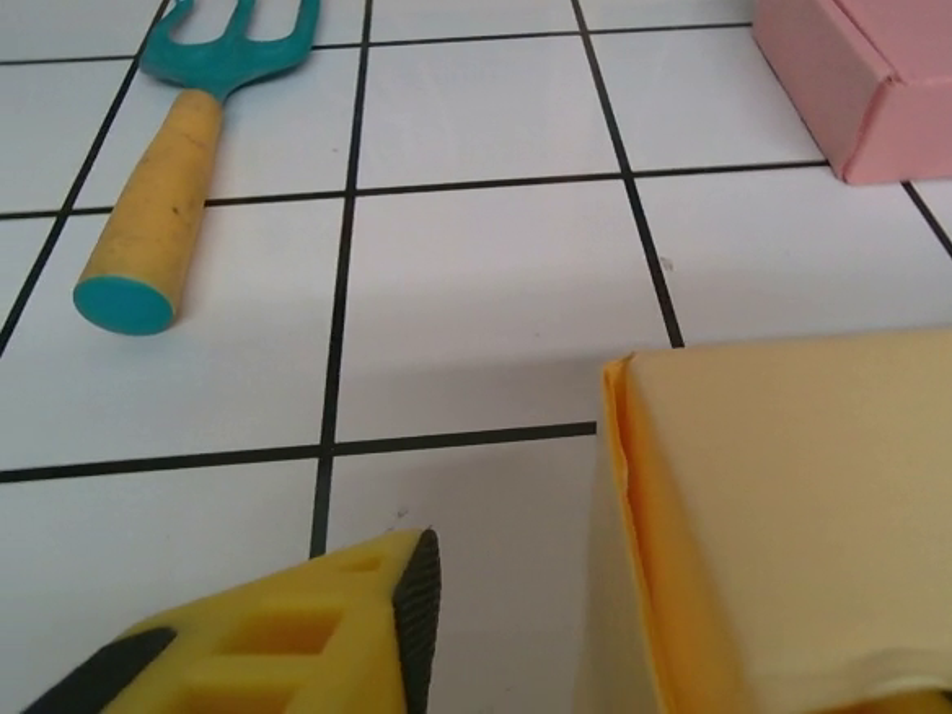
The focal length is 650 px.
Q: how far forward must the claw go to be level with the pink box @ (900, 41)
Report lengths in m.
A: Close to 0.164 meters.
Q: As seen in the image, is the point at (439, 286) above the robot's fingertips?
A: Yes.
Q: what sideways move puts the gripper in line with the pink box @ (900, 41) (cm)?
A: Approximately 12.5 centimeters to the right.
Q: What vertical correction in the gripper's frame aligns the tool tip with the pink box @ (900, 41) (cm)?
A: It's 6.3 centimeters up.
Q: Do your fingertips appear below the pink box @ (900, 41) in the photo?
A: Yes.
